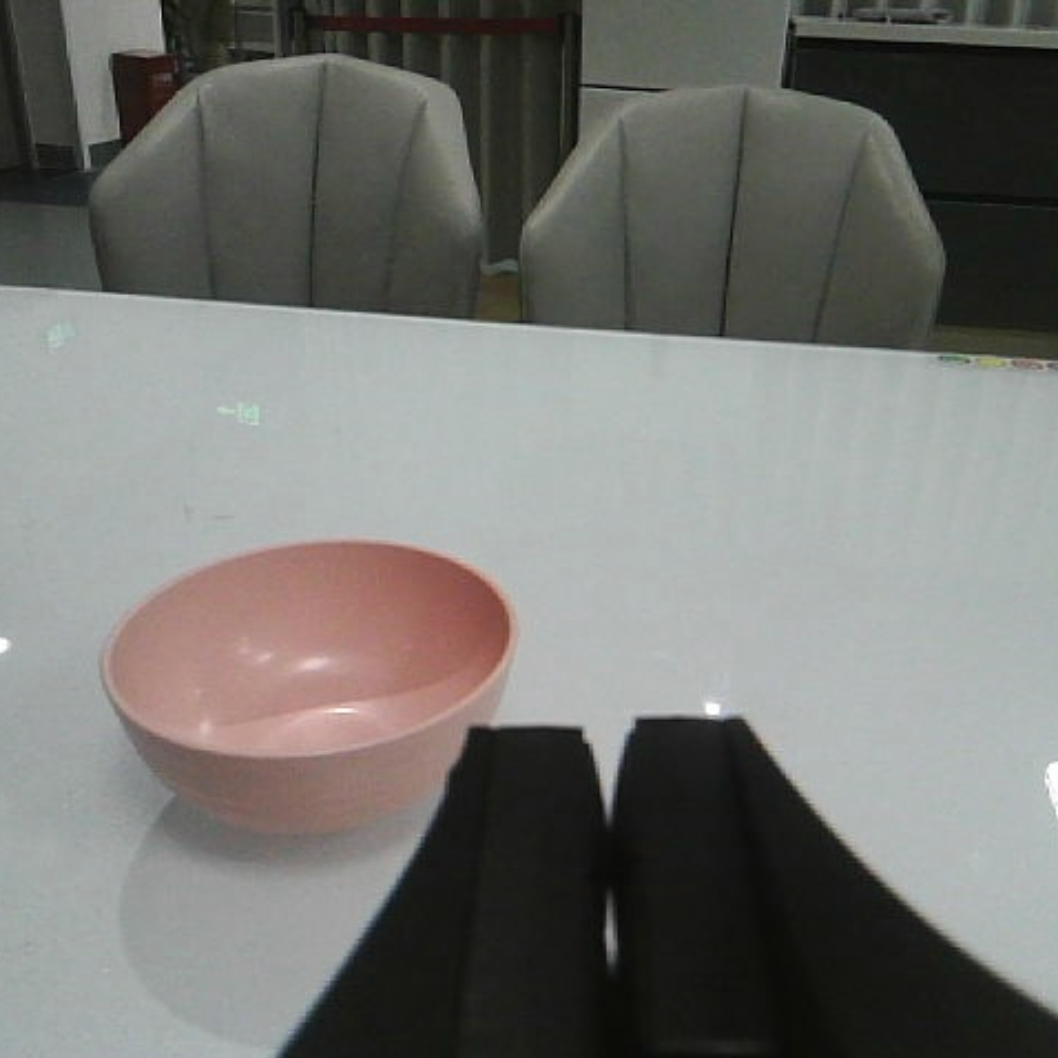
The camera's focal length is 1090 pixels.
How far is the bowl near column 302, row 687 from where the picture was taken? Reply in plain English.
The bowl near column 302, row 687 sits about 41.5 cm away.

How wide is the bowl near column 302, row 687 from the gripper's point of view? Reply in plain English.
About 12.3 cm, judging by the image.

